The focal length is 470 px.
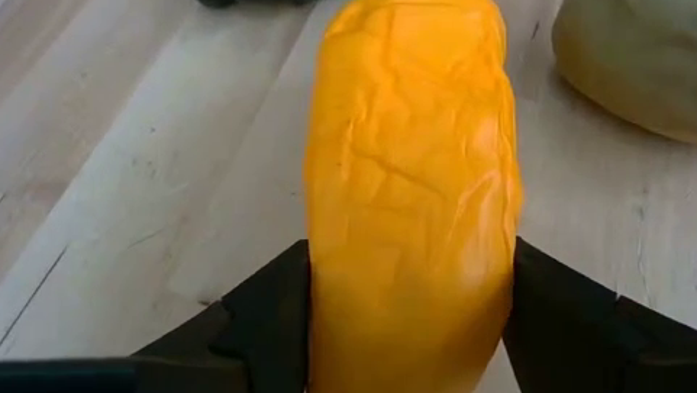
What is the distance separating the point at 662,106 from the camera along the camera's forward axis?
4.82 inches

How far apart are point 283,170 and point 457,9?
7.1 centimetres

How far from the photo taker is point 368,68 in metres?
0.094

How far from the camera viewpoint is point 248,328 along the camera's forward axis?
0.218 feet

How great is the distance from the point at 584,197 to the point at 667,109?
1.25 inches

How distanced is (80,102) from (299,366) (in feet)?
0.432

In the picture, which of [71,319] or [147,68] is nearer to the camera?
[71,319]

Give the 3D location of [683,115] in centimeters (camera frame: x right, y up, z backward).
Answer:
(9.0, 2.2, -12.1)

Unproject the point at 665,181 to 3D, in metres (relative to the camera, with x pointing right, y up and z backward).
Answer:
(0.094, 0.004, -0.134)

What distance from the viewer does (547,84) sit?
153mm

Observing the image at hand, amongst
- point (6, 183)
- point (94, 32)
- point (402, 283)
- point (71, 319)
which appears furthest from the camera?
point (94, 32)

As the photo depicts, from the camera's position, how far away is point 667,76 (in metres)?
0.117

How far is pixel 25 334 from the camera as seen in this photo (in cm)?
12.9

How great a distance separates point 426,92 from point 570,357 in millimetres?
53

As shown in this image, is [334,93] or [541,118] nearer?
[334,93]

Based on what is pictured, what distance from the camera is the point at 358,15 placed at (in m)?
0.101

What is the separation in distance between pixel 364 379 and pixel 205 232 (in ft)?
0.235

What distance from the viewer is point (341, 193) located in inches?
3.49

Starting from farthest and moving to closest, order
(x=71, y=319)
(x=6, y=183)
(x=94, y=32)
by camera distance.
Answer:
(x=94, y=32) > (x=6, y=183) > (x=71, y=319)

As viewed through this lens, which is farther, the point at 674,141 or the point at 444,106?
the point at 674,141

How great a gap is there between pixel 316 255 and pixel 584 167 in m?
0.093

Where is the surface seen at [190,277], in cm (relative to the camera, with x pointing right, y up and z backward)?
(-4.3, -2.2, -13.3)

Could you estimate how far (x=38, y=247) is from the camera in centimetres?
14.1
